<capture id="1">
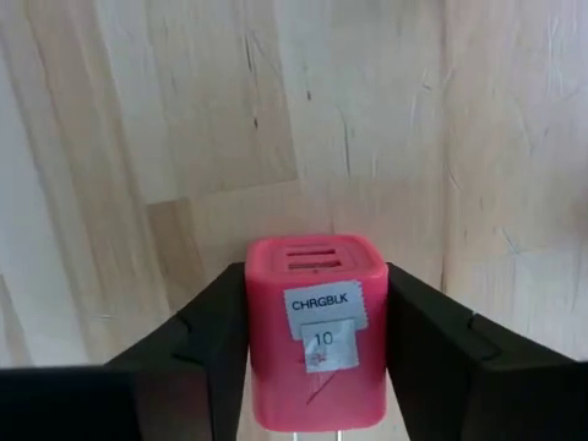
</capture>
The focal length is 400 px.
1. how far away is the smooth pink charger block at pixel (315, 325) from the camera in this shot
85 mm
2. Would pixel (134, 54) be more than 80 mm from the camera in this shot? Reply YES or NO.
YES
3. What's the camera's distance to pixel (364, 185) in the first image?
113 mm
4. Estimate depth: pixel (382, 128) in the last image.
110 mm
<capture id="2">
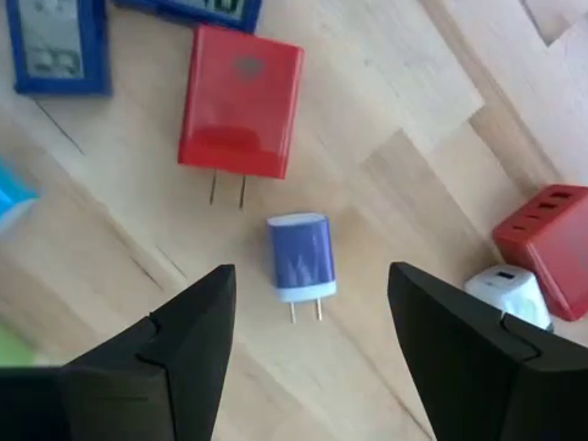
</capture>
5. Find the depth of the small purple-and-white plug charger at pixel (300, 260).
173 mm
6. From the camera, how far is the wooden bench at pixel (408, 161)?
205 mm
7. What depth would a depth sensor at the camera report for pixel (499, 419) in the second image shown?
63 mm
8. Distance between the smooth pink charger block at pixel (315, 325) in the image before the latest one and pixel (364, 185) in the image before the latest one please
45 mm
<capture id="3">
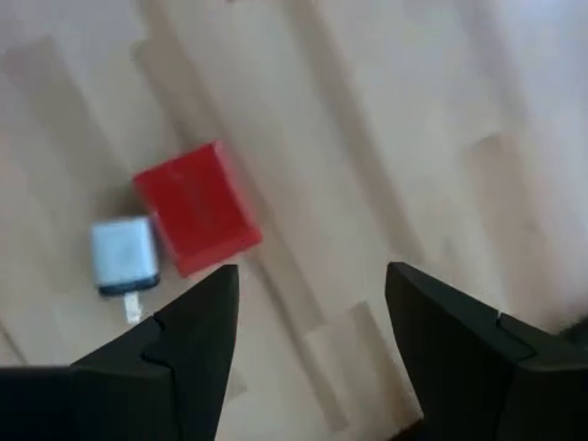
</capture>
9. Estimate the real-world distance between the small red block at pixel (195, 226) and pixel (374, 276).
114 mm
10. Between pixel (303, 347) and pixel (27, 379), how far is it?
215 mm
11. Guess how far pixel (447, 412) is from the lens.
77 mm
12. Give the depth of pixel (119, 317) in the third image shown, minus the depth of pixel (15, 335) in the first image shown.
98 mm
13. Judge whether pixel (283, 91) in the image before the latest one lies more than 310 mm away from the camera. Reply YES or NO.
NO
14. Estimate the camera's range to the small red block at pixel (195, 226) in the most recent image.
189 mm
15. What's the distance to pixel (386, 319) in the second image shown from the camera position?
217 mm
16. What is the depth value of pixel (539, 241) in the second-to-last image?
196 mm
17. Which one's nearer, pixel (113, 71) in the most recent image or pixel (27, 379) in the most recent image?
pixel (27, 379) in the most recent image
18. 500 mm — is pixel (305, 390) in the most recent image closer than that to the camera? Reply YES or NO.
YES
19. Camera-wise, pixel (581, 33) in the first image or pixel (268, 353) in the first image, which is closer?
pixel (268, 353) in the first image
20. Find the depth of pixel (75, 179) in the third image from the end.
105 mm
